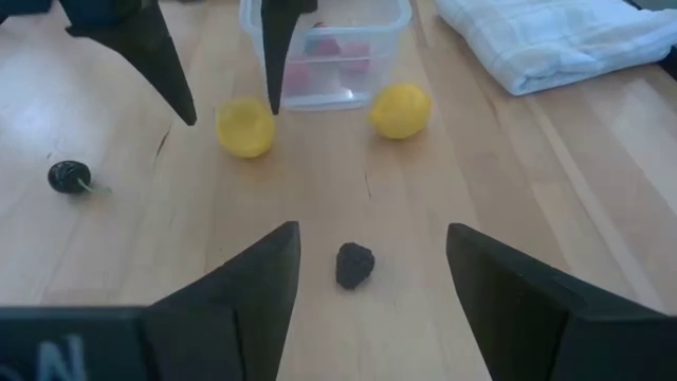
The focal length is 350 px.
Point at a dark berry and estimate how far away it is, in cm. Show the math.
Pixel: (353, 257)
Edges: (342, 286), (362, 246)
Size in the image = √((362 - 342)² + (286 - 246)²) = 45 px
Real size ≈ 2.7 cm
Depth = focal length · real size / size in the image = 350 · 2.7 / 45 = 21.0 cm
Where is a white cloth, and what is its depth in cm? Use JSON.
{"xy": [546, 42], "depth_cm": 30.8}
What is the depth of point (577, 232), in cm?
23.4
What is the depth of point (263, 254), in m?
0.08
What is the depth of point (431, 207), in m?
0.24
